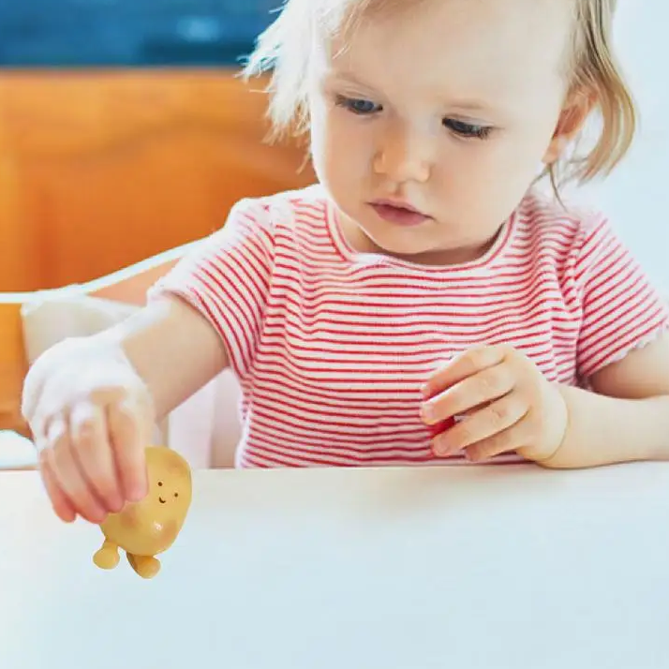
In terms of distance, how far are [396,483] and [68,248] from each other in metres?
1.75

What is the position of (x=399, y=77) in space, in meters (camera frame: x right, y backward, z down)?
(0.04, -0.65, -0.16)

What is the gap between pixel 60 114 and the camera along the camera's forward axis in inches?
83.9

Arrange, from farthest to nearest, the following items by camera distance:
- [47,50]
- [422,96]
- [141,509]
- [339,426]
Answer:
[47,50]
[339,426]
[422,96]
[141,509]

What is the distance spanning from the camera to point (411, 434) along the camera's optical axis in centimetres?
78

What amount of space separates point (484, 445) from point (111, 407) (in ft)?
0.78

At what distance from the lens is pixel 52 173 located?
2.18 m

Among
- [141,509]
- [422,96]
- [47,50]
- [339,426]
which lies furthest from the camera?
[47,50]

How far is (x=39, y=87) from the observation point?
2107mm

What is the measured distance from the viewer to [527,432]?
0.63 metres

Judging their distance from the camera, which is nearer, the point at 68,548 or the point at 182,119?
the point at 68,548

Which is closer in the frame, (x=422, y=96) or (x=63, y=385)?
(x=63, y=385)

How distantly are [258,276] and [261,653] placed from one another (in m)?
0.38

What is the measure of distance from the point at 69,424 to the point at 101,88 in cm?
174

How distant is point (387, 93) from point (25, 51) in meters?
1.61

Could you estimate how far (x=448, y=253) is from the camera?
0.82 metres

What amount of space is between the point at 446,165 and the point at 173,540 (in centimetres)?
32

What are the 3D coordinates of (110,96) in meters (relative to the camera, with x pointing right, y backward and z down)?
(-0.44, -2.12, -0.47)

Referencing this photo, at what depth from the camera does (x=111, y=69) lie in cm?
211

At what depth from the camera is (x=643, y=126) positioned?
1252mm

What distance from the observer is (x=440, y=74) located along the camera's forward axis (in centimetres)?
65

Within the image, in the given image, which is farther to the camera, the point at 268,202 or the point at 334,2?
the point at 268,202

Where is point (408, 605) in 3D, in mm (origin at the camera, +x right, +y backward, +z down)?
(34, -492, 124)
